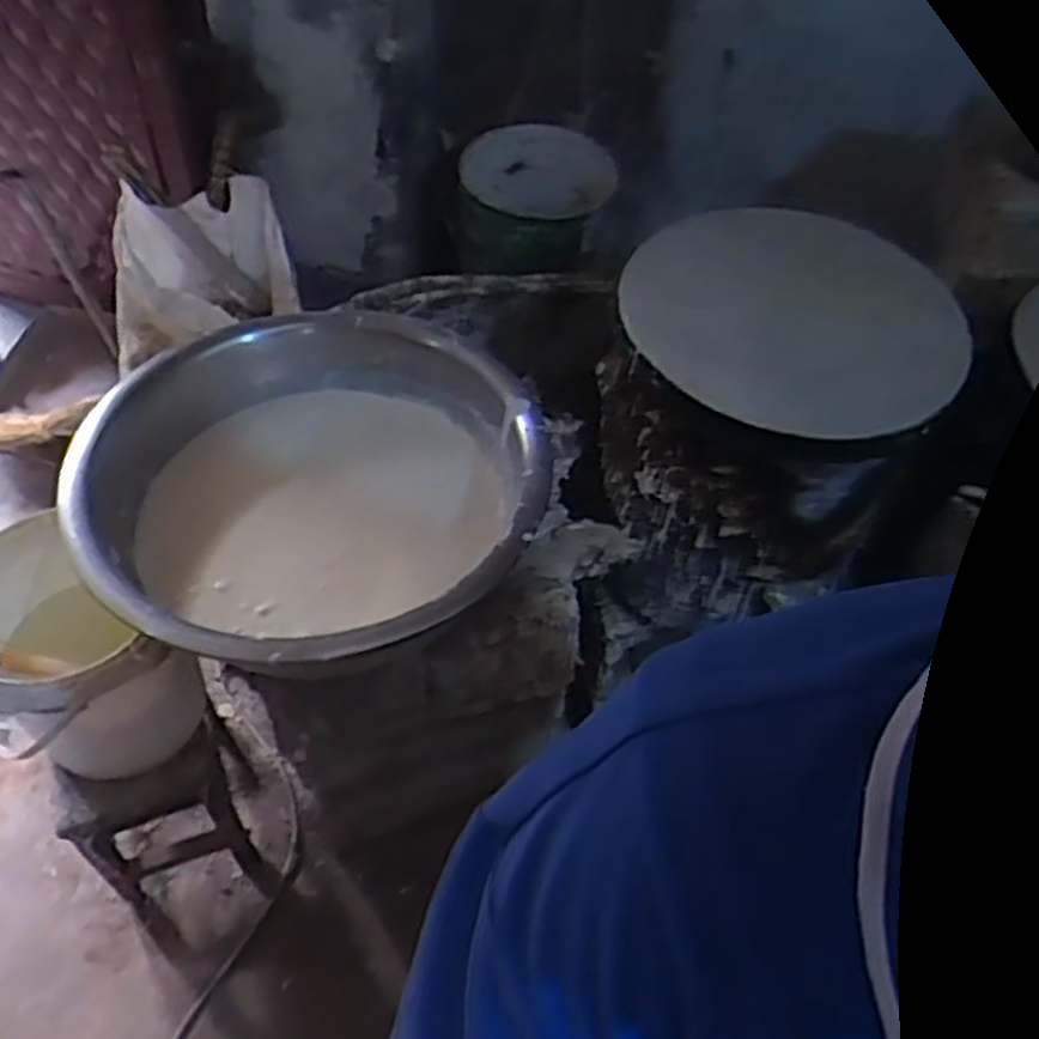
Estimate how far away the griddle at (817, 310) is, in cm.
107.6
